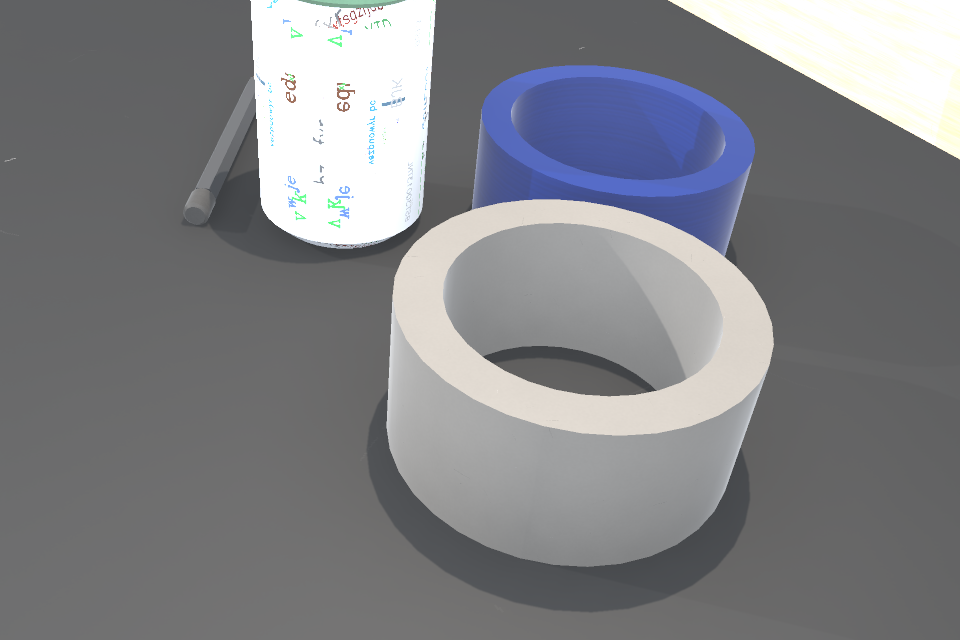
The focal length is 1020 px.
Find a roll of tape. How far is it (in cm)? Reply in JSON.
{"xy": [563, 445], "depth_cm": 23.8}
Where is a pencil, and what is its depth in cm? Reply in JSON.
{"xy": [221, 158], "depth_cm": 39.2}
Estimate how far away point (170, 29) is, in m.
0.500
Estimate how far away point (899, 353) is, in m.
0.348
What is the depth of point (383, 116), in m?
0.333
